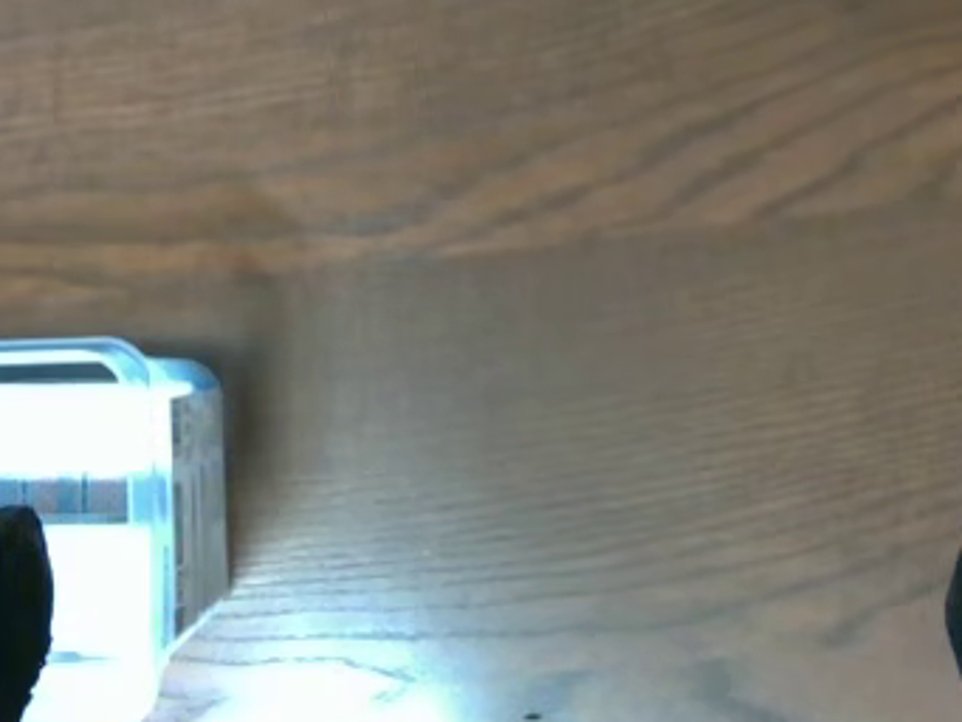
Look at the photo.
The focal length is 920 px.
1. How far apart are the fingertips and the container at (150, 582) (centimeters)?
The gap is 28.3 cm.
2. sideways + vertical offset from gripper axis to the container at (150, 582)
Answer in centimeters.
Go 12.8 cm to the left and 17.7 cm down.
